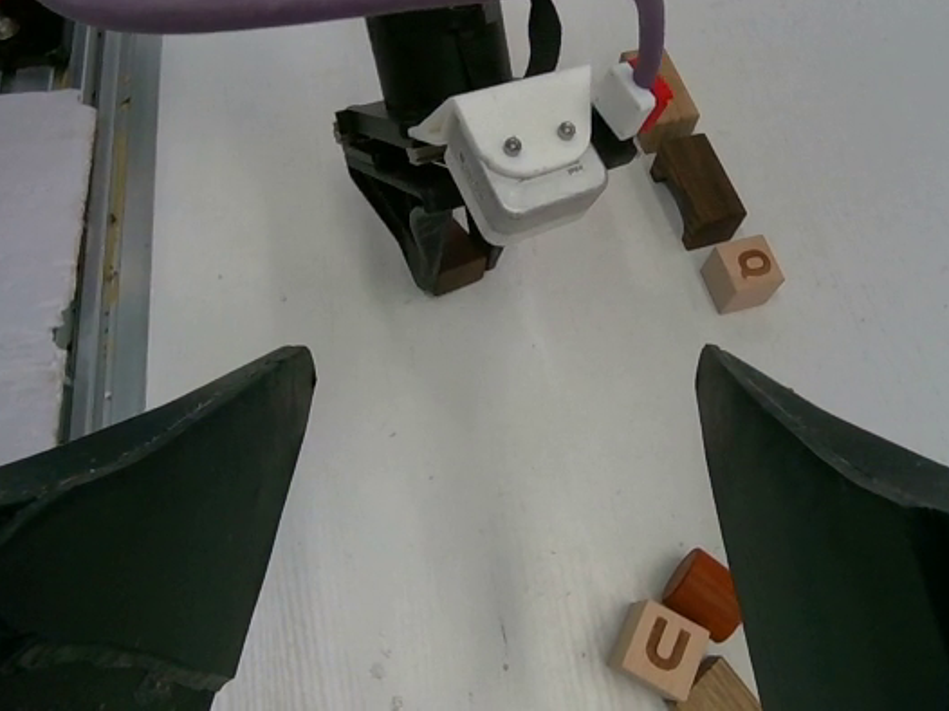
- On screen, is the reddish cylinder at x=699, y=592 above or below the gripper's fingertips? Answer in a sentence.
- In the image, the reddish cylinder at x=699, y=592 is below the gripper's fingertips.
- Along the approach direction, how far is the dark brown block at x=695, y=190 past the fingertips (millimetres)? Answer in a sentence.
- Ignoring sideways offset, the dark brown block at x=695, y=190 is ahead of the fingertips along the tool axis by 215 millimetres.
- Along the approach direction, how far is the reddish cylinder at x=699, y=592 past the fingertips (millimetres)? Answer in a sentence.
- Ignoring sideways offset, the reddish cylinder at x=699, y=592 is ahead of the fingertips along the tool axis by 9 millimetres.
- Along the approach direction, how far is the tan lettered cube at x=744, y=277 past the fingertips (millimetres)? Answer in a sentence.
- Ignoring sideways offset, the tan lettered cube at x=744, y=277 is ahead of the fingertips along the tool axis by 162 millimetres.
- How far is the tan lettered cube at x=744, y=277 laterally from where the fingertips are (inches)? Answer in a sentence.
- In the left-right direction, the tan lettered cube at x=744, y=277 is displaced from the claw by 4.6 inches right.
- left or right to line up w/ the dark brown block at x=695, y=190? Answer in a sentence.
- With the gripper as reference, the dark brown block at x=695, y=190 sits to the right.
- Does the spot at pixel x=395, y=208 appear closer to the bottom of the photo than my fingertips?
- No.
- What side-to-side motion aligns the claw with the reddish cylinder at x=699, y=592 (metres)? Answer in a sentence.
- Centering the tool tip on the reddish cylinder at x=699, y=592 calls for a sideways translation of 0.078 metres right.
